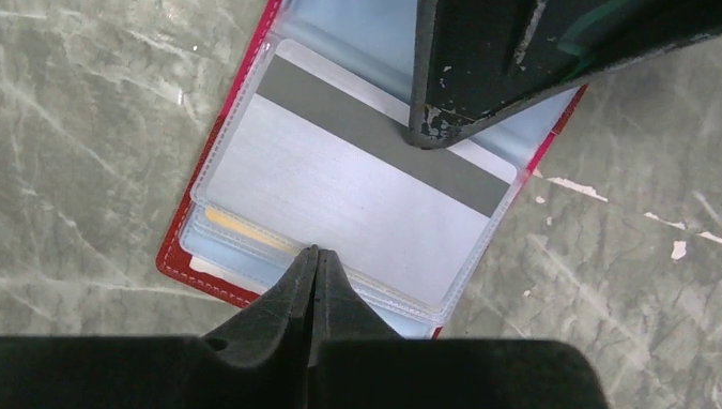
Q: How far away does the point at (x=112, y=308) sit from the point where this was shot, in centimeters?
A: 16.3 centimeters
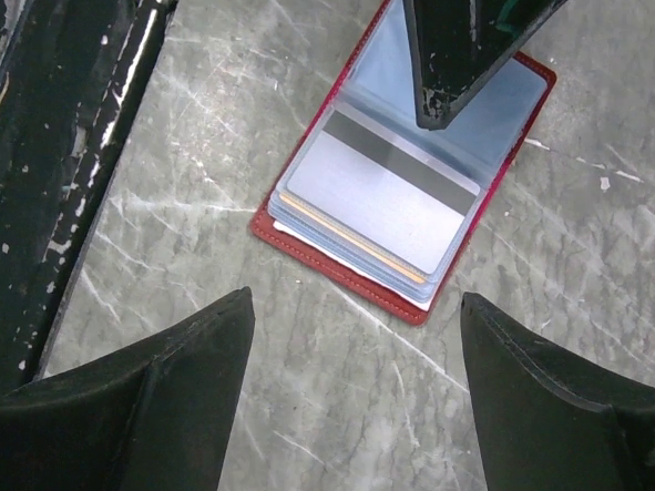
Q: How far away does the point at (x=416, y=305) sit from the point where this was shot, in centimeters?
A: 24.6 centimeters
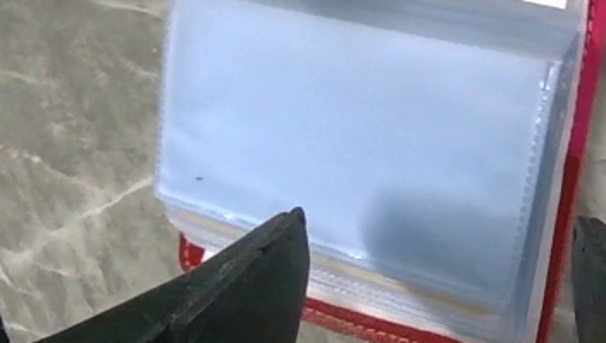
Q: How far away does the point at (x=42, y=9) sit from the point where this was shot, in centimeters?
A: 23.0 centimeters
